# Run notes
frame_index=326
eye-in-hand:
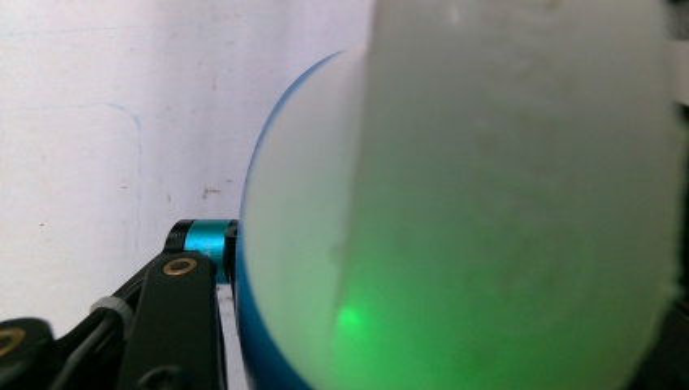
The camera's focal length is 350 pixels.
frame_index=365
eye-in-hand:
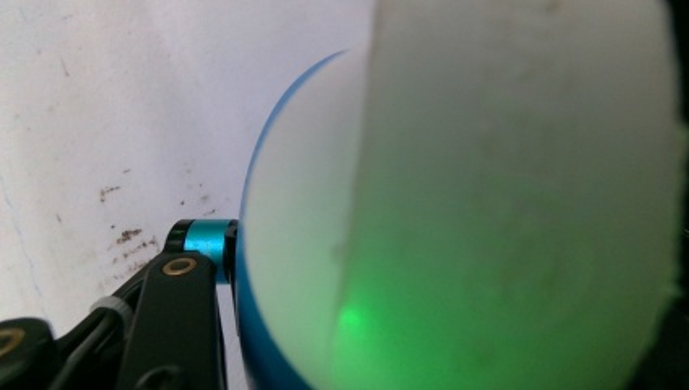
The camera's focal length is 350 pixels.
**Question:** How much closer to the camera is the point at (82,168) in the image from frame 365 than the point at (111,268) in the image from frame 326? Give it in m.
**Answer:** 0.05 metres

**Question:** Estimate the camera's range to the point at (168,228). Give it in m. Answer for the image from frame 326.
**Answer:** about 0.29 metres

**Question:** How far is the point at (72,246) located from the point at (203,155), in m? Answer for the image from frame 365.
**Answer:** about 0.10 metres

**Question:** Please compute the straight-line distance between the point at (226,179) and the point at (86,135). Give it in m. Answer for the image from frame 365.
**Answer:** about 0.10 metres

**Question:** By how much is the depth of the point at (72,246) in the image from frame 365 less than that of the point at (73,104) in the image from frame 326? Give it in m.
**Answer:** 0.08 metres

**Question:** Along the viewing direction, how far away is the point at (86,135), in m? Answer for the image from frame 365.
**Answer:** about 0.24 metres

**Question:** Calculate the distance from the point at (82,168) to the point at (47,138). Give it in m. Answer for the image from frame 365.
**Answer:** about 0.03 metres

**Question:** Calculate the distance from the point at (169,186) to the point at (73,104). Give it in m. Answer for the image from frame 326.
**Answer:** about 0.12 metres

